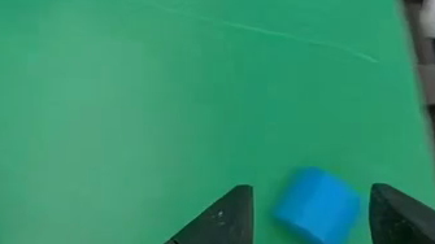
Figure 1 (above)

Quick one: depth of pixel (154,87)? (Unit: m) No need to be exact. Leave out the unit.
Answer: 0.21
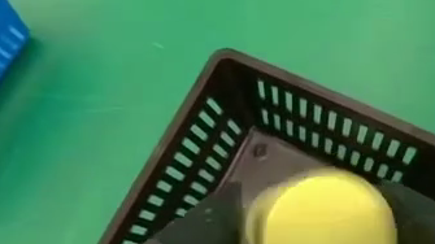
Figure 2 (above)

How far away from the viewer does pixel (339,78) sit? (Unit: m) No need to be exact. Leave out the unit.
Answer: 0.22
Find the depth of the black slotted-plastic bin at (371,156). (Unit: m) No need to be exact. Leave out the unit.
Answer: 0.17
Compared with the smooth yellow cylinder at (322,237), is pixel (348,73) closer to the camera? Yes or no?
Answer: No
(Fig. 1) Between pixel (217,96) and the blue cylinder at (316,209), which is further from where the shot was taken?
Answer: pixel (217,96)
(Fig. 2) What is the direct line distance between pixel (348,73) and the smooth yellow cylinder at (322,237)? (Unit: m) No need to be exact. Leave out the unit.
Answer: 0.15
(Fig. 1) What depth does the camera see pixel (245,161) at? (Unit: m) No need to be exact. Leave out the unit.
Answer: 0.21
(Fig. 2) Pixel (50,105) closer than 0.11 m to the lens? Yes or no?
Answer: No
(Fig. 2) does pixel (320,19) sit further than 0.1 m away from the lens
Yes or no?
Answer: Yes
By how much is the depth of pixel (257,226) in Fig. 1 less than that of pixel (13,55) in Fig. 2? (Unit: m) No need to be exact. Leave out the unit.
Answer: 0.08
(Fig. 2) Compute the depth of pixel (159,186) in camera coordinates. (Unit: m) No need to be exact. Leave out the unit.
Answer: 0.19
